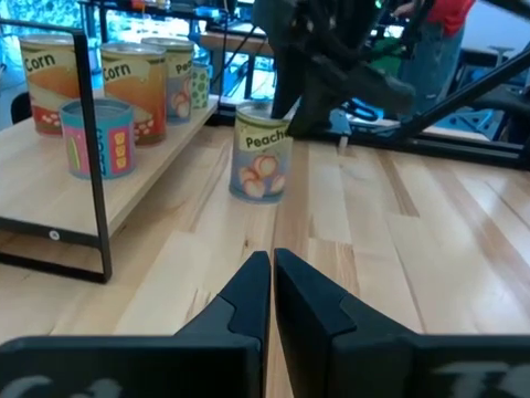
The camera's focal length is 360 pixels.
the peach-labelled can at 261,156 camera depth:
37.6 cm
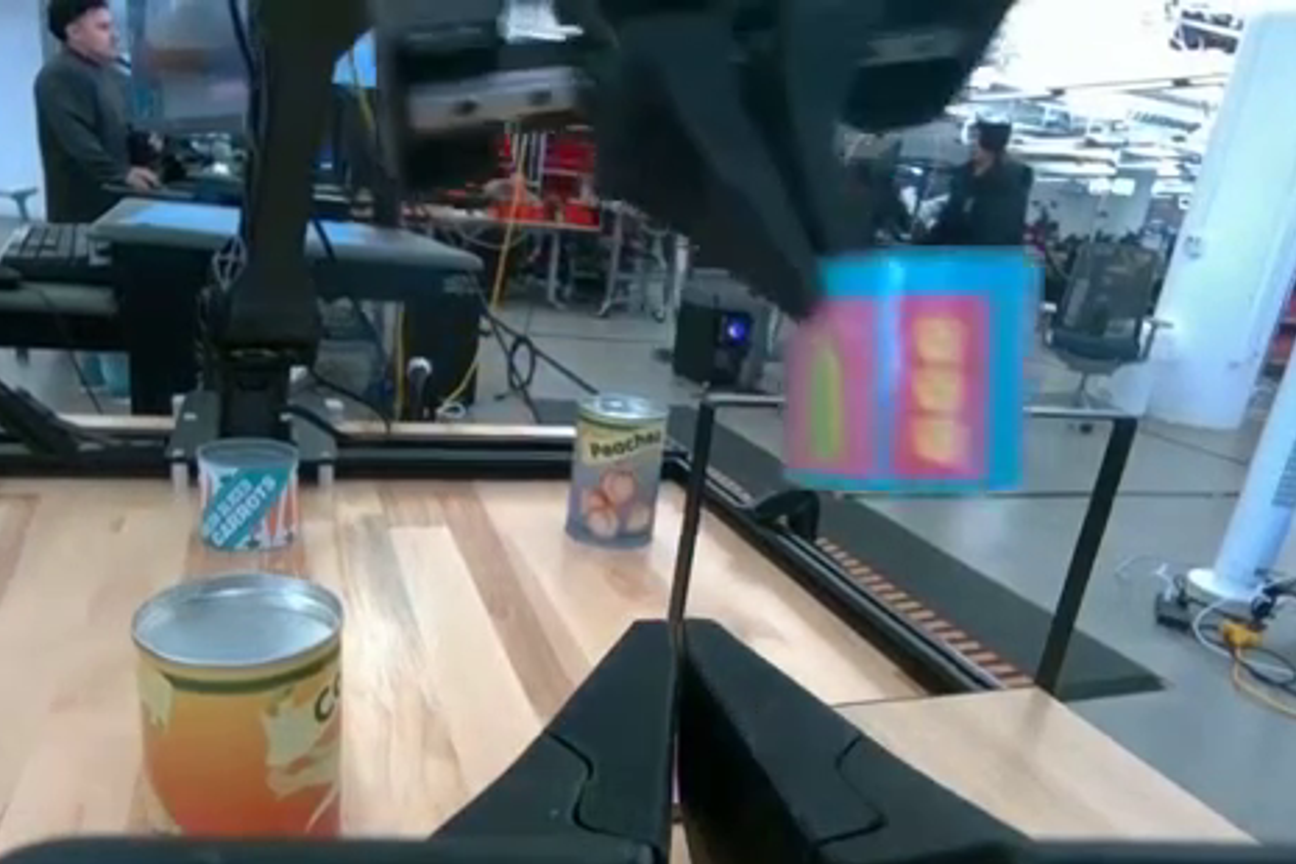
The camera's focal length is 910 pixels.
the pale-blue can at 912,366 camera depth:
21.2 cm
